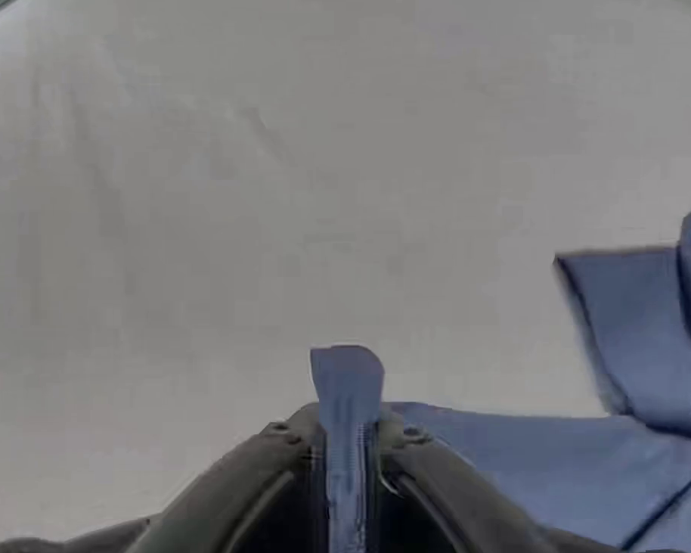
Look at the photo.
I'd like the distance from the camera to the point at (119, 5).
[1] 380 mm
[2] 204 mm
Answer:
1
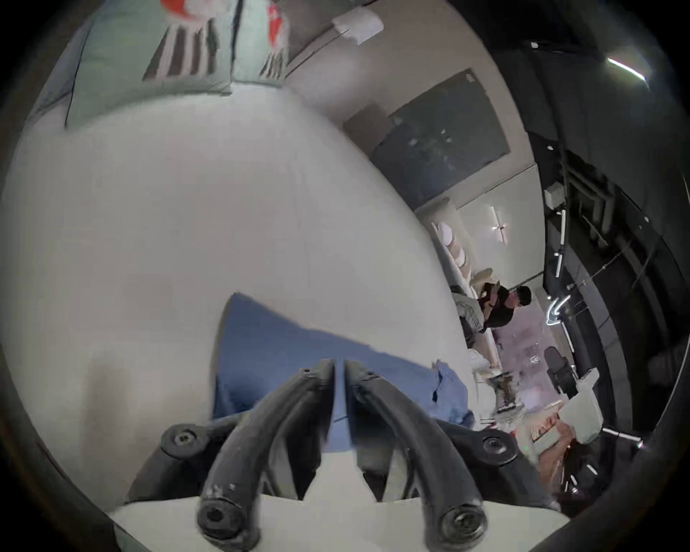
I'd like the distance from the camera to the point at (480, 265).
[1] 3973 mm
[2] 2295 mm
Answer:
1
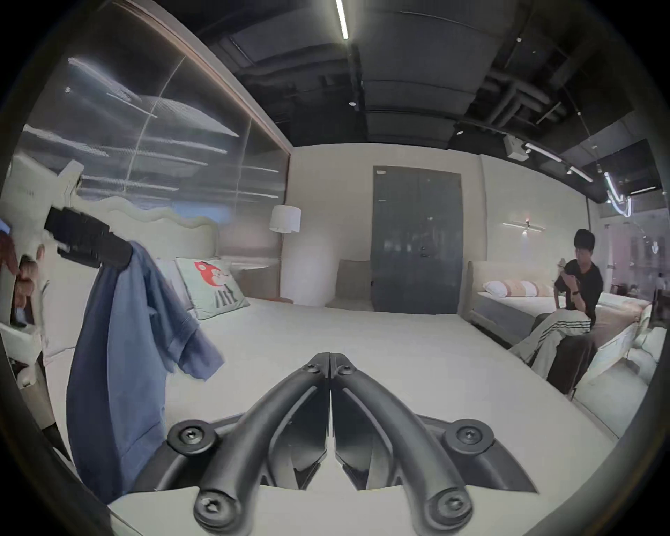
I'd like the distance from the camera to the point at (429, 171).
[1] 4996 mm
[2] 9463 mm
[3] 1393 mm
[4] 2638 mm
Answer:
4
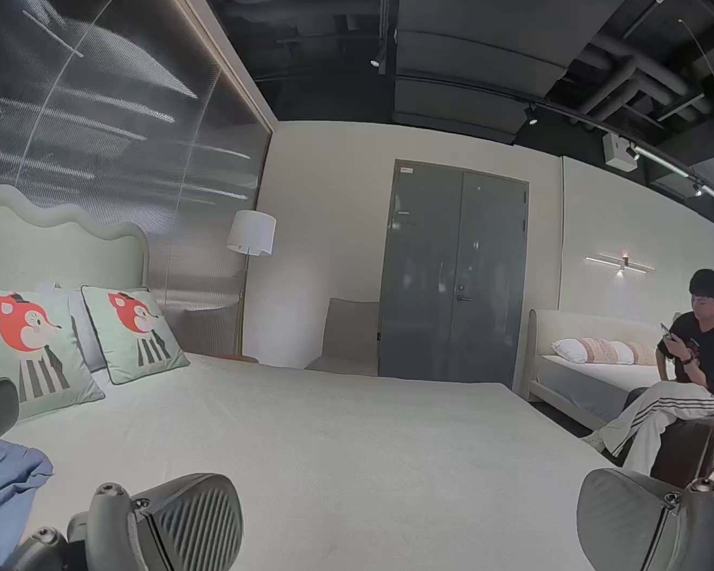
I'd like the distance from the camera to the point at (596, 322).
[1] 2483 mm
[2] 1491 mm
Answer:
1
